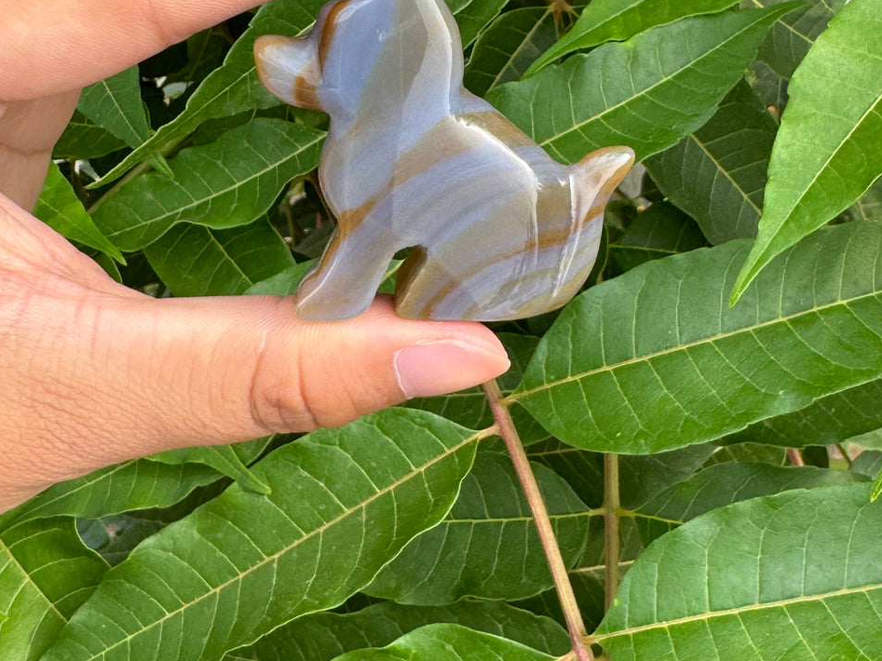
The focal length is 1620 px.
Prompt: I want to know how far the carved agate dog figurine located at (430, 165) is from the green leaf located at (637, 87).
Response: I'd say 2.3 inches.

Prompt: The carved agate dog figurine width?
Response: That'd be about 2.1 inches.

